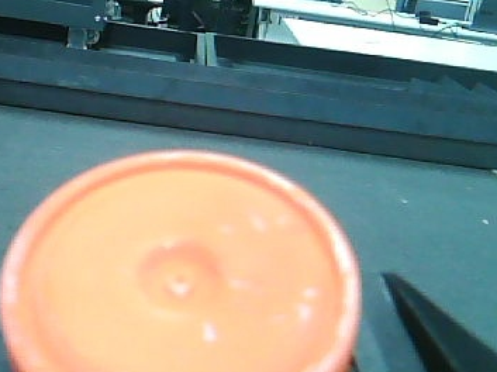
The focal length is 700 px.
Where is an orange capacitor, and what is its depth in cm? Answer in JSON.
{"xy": [179, 298], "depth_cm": 8.6}
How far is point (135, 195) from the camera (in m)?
0.099
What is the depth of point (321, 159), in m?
1.026
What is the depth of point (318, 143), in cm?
107.8
